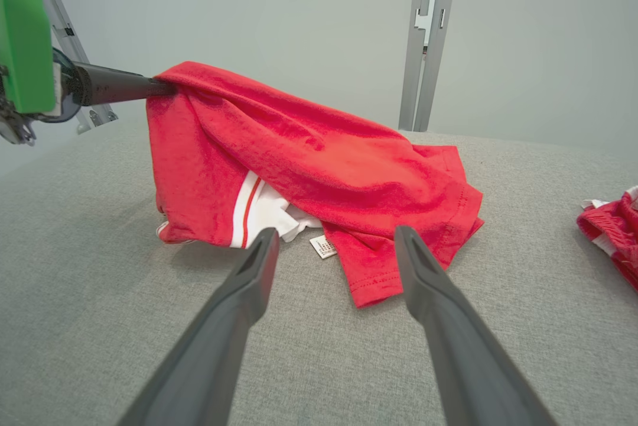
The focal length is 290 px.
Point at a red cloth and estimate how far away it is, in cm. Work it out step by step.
Pixel: (371, 182)
Edge pixels: (150, 141), (461, 245)
Apparent span = √((461 − 150)² + (245 − 141)²) = 328 px
Actual span ≈ 27.2 cm
Depth = focal length × actual span ÷ apparent span = 290 × 27.2 ÷ 328 = 24.0 cm
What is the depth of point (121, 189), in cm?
35.2
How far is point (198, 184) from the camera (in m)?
0.246
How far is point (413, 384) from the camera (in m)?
0.183
